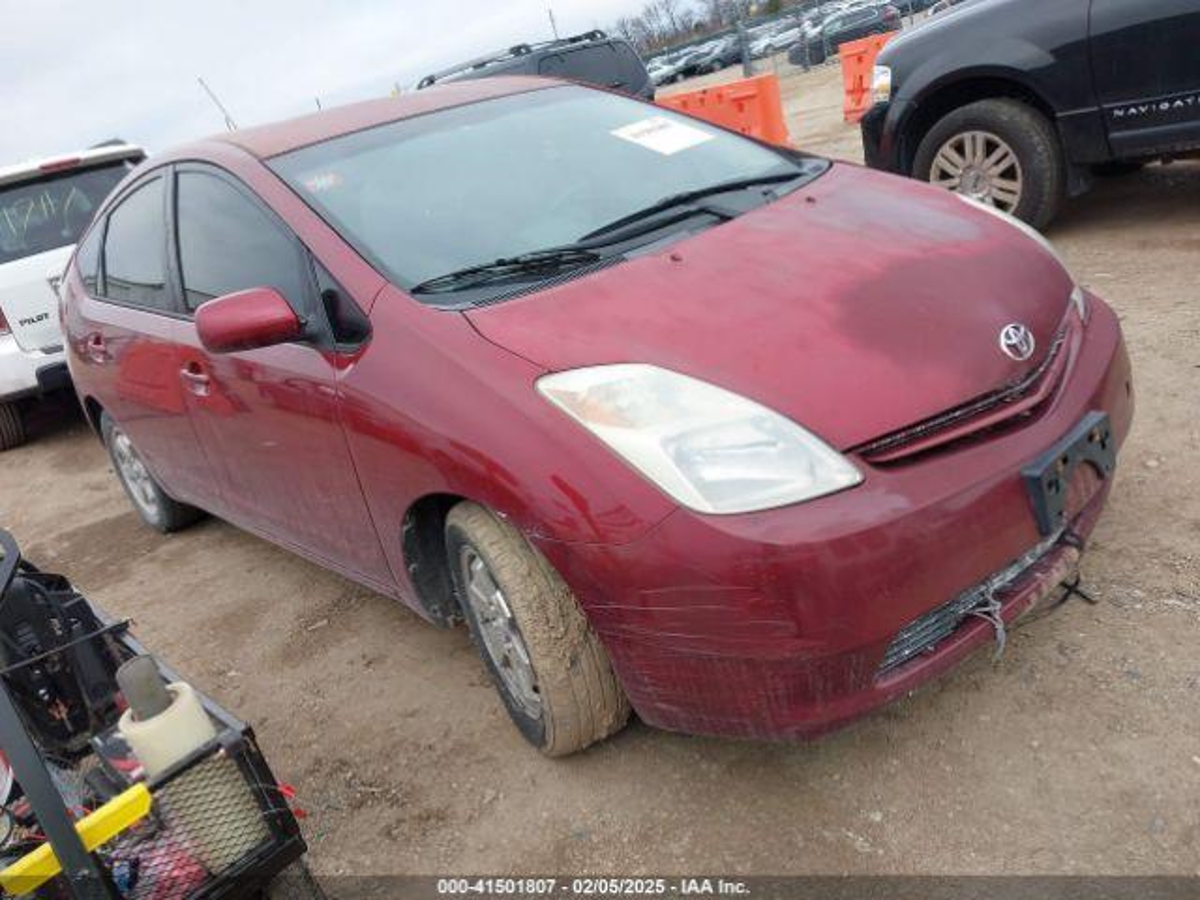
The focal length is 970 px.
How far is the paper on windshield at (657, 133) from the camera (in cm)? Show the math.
Endpoints: (612, 132), (714, 135)
True size ~ 32.3 cm
Apparent size = sqrt((714 - 612)**2 + (135 - 132)**2) = 102 px
Distance from the camera = focal length * true size / apparent size = 970 * 32.3 / 102 = 307.2 cm
